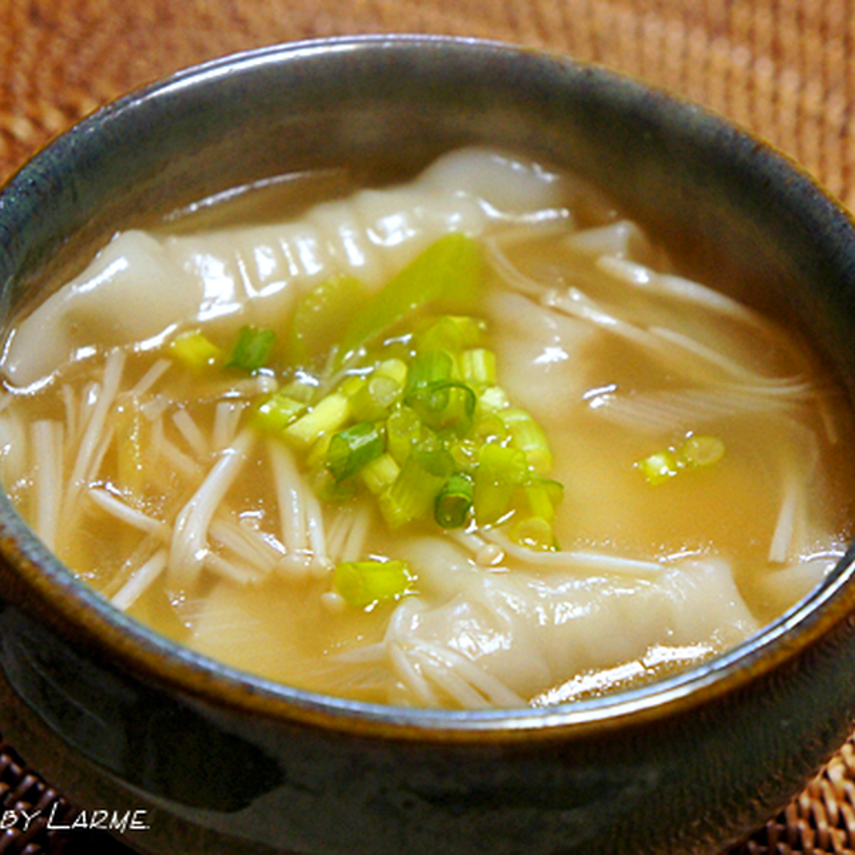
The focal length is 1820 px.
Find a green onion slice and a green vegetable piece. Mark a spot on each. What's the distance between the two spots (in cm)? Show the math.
Green onion slice: at (372, 581), depth ≈ 24.9 cm
Green vegetable piece: at (421, 290), depth ≈ 29.4 cm
Gap across the image ≈ 4.4 cm
Depth gap = 29.4 - 24.9 = 4.5 cm
Total distance = √(gap across the image² + depth gap²) = √(4.4² + 4.5²) = 6.3 cm
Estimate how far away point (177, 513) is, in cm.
25.9
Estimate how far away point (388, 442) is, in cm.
26.2
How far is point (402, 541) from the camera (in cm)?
25.7
